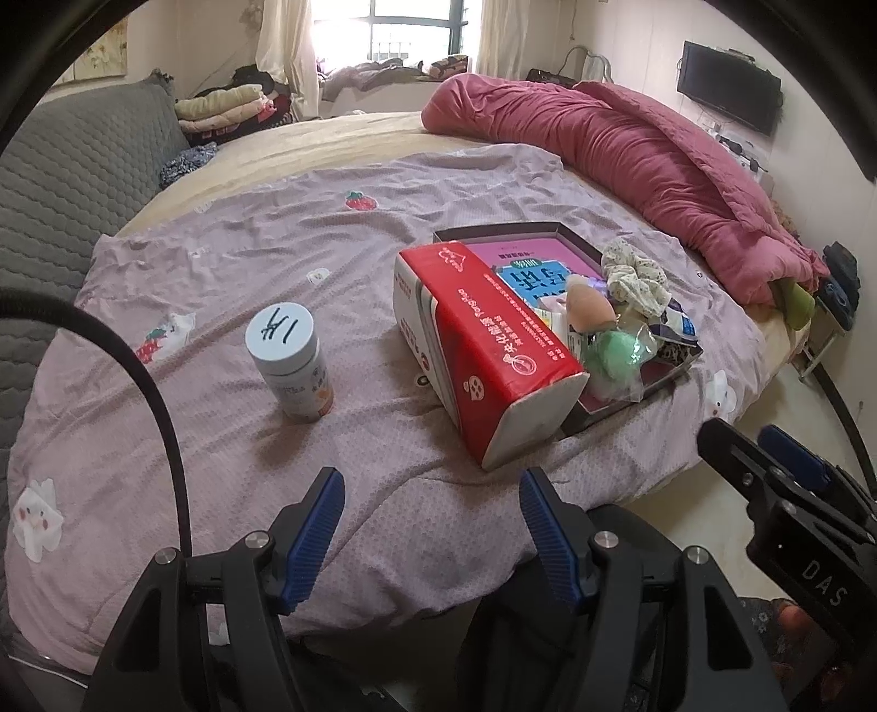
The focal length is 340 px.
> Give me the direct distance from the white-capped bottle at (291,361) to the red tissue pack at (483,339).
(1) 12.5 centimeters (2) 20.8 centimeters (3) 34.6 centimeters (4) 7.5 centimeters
(1) 12.5 centimeters
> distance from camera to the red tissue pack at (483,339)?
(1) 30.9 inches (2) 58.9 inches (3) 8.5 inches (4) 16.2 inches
(3) 8.5 inches
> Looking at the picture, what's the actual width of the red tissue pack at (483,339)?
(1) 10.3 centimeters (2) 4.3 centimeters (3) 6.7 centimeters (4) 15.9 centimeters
(1) 10.3 centimeters
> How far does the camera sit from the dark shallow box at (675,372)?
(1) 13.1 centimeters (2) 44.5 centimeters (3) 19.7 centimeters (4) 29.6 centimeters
(4) 29.6 centimeters
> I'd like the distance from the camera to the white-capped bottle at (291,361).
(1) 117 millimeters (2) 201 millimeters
(2) 201 millimeters
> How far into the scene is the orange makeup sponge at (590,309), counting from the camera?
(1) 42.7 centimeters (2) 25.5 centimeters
(2) 25.5 centimeters
